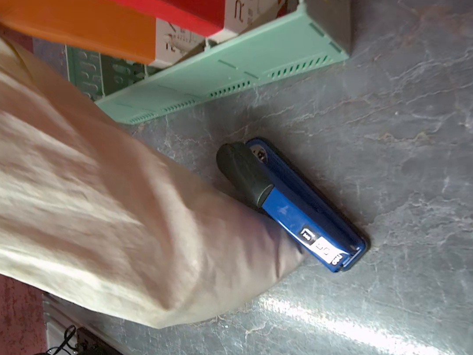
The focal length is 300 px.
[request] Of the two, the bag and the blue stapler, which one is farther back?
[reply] blue stapler
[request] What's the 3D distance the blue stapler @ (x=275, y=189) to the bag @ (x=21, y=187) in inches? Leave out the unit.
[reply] 7.3
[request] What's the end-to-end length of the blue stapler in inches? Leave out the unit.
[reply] 5.6
